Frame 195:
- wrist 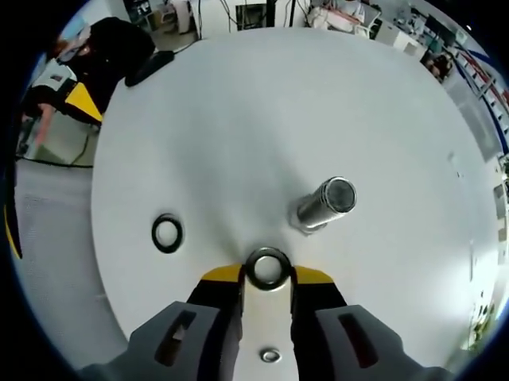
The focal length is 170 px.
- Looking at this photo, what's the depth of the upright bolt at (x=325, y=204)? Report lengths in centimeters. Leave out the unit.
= 7.1
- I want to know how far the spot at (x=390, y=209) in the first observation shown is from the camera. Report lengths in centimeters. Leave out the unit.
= 13.4
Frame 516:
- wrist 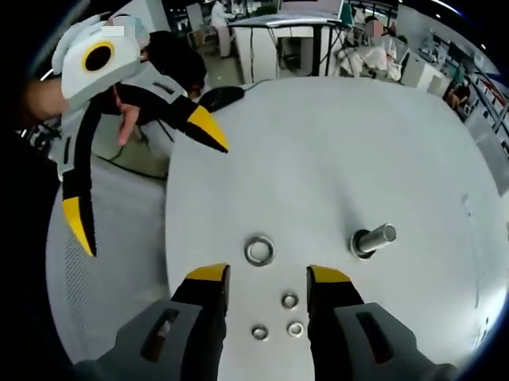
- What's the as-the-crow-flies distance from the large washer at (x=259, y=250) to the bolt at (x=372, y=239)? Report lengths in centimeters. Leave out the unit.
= 12.2
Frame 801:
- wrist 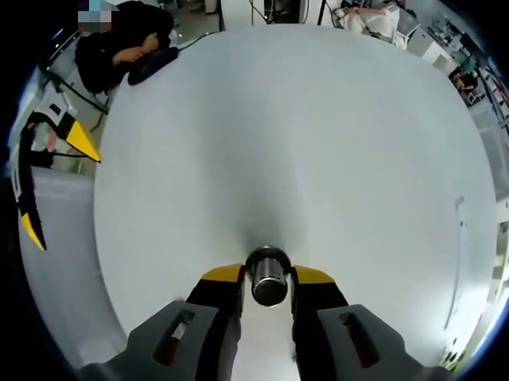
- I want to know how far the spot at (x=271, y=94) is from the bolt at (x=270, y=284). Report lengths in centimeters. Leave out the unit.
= 18.9
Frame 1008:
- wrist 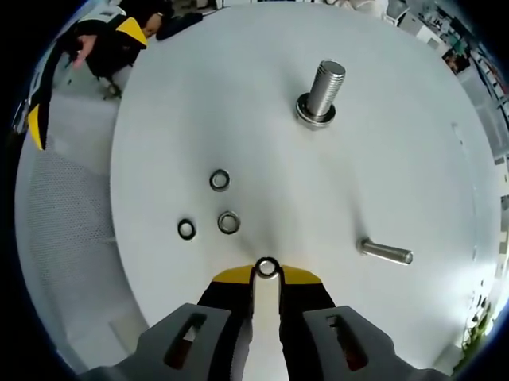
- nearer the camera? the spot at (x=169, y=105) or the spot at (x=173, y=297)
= spot at (x=173, y=297)
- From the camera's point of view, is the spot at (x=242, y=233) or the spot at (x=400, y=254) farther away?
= spot at (x=242, y=233)
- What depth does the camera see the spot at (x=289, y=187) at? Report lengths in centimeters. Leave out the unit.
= 13.6
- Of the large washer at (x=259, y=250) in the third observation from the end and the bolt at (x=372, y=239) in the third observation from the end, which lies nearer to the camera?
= bolt
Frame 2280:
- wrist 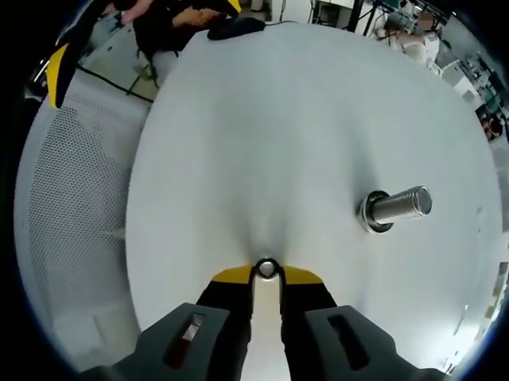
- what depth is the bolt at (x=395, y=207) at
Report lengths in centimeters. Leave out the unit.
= 8.3
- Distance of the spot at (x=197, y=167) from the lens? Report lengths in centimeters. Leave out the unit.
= 14.6
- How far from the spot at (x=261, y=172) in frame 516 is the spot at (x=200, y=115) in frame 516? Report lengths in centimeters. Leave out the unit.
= 12.4
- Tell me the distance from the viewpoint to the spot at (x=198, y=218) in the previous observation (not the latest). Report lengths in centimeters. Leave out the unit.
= 13.6
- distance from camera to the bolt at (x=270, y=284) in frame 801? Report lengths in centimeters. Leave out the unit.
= 7.7
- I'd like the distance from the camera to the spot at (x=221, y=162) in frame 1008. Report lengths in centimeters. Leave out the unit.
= 14.2
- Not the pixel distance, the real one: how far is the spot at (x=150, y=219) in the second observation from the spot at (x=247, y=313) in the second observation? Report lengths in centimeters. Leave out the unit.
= 18.7
